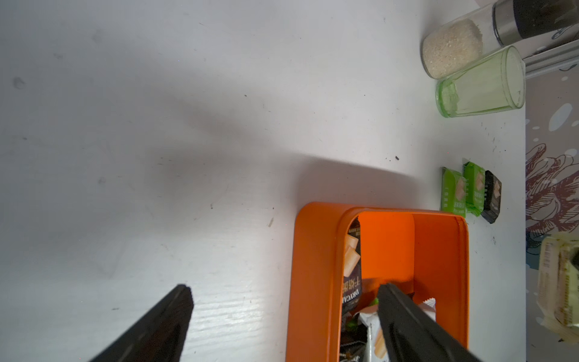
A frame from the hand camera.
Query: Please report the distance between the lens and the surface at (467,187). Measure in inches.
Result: Approximately 13.1 inches.
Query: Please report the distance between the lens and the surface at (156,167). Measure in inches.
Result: Approximately 5.4 inches.
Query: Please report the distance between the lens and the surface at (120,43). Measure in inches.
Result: Approximately 5.1 inches.
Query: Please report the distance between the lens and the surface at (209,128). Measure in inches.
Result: Approximately 6.0 inches.
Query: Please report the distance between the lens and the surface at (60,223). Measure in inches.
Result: Approximately 4.5 inches.
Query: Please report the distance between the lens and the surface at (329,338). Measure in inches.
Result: Approximately 5.3 inches.
